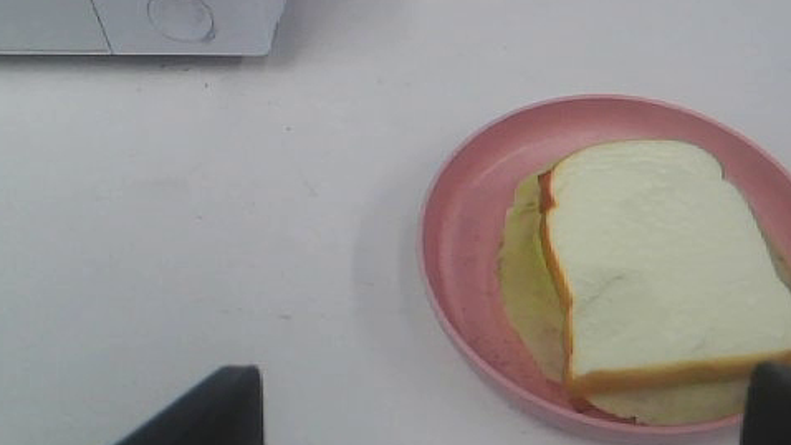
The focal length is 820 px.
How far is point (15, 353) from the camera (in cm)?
39.1
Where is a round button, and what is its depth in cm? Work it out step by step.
Position in the image: (181, 17)
Edges: (149, 16), (212, 16)
Apparent size = 212 - 149 = 63 px
Actual size: about 3.5 cm
Depth = focal length * actual size / apparent size = 820 * 3.5 / 63 = 45.6 cm
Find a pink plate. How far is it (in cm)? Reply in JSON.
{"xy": [470, 192], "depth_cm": 45.1}
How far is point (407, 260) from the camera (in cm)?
43.5
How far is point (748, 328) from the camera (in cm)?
35.7
